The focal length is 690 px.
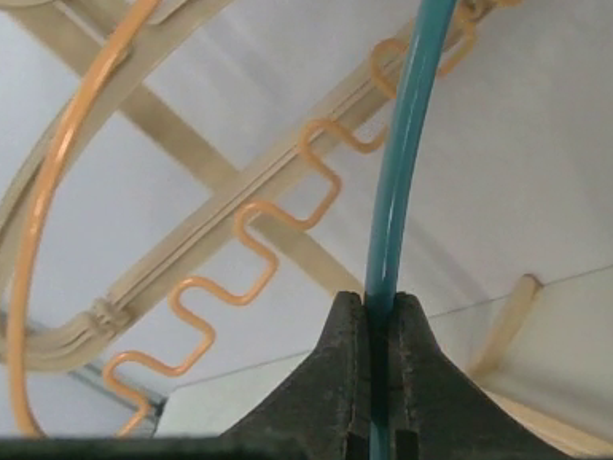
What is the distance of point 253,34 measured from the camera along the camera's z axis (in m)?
0.54

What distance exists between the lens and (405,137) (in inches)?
5.10

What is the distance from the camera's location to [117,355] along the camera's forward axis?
102.2 cm

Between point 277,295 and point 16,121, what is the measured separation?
0.33m

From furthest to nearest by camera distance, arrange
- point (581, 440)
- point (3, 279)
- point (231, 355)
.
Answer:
point (231, 355), point (581, 440), point (3, 279)

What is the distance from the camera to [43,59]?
0.59 meters

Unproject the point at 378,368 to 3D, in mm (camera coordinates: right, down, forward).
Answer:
(12, 22, 108)

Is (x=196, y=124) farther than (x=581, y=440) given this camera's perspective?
Yes

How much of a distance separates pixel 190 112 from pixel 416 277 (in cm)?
29.0

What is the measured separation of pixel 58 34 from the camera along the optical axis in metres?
0.42

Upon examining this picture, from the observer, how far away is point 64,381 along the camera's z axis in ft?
3.41

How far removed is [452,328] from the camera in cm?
74.7

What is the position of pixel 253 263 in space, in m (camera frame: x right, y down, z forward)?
(-0.056, 0.037, 0.781)

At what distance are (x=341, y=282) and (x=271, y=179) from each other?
16.6cm

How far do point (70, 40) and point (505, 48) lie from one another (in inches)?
11.63

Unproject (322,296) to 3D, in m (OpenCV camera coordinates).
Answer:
(0.021, 0.077, 0.798)

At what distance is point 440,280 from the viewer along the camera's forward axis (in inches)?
28.61

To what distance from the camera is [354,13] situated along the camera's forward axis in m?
0.50

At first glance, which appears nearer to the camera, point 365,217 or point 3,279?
point 3,279

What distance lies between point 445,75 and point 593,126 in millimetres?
128

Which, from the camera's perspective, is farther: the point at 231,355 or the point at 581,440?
the point at 231,355

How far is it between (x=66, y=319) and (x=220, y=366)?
21.6 cm

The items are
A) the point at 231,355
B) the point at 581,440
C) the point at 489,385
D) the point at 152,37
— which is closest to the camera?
the point at 152,37
